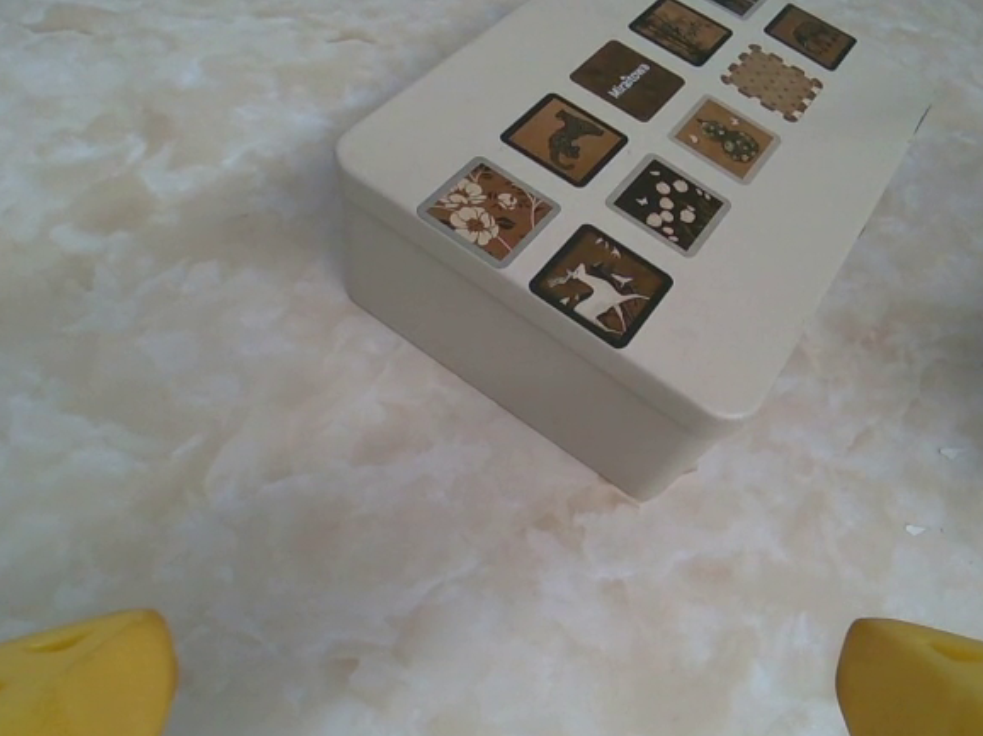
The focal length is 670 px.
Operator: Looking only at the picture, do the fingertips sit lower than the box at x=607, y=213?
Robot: Yes.
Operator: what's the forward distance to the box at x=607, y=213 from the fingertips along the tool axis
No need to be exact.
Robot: Around 18 cm forward.
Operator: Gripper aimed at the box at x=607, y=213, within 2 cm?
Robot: no
